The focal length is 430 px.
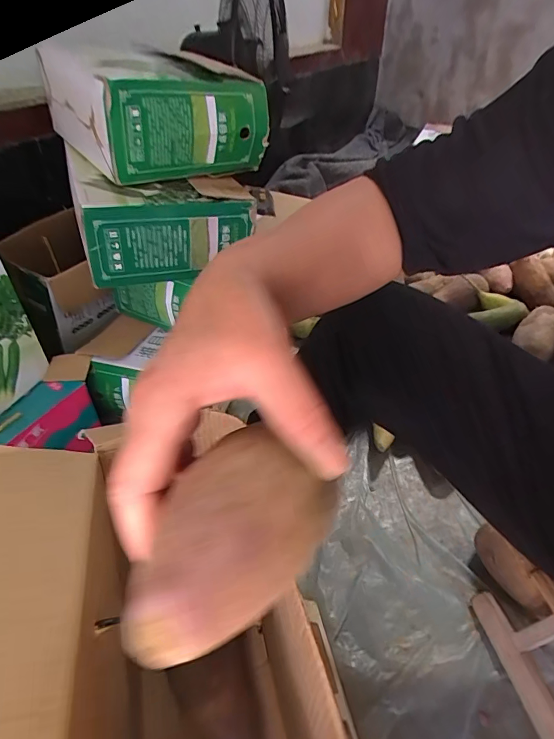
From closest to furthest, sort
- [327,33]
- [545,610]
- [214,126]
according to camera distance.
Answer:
1. [545,610]
2. [214,126]
3. [327,33]

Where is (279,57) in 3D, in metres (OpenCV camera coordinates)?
(0.006, -0.731, 0.997)

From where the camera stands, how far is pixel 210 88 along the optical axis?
2.163ft

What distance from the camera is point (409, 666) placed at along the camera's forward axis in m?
0.54

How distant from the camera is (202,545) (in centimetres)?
12.5

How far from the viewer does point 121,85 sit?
1.945ft

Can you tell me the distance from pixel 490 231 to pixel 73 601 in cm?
33.8

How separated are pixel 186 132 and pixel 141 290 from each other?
0.29 metres

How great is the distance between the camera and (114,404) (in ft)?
2.62

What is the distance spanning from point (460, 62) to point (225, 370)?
2750 mm

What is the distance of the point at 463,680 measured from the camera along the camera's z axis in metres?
0.53

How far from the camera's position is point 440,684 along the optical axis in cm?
52.6

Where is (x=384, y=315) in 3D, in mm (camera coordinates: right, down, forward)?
(115, -58, 453)

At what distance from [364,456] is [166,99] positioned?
2.190 ft

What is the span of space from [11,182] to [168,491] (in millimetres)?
1046

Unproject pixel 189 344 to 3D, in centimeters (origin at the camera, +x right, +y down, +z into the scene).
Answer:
(-3.8, -1.1, 18.2)

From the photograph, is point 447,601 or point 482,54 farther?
point 482,54

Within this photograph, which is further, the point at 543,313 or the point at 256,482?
the point at 543,313

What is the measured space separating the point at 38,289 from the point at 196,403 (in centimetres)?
74.2

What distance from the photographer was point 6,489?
10.92 inches

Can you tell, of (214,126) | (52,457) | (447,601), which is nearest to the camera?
(52,457)

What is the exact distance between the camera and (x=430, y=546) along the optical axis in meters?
0.66

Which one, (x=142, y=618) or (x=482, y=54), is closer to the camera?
(x=142, y=618)
